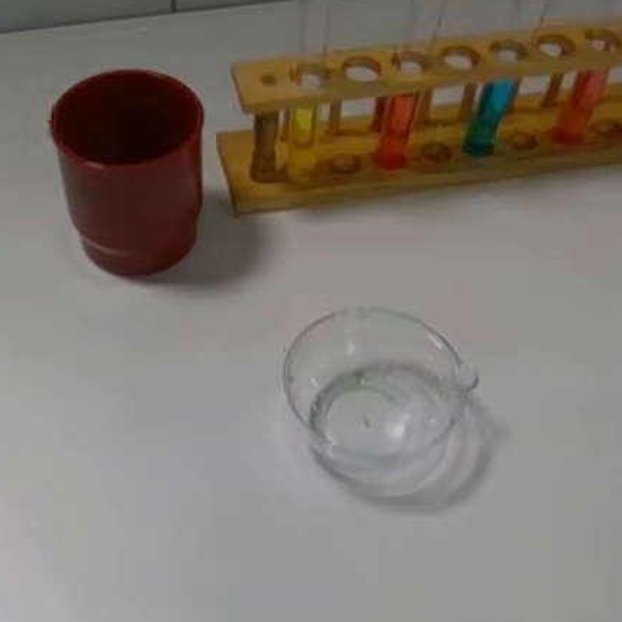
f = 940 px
### how wide is the red cup, more than 10 cm?
No

### Measure the red cup for me, longest side.
11.1 cm

### Need depth of the red cup from the camera.
52.6 cm

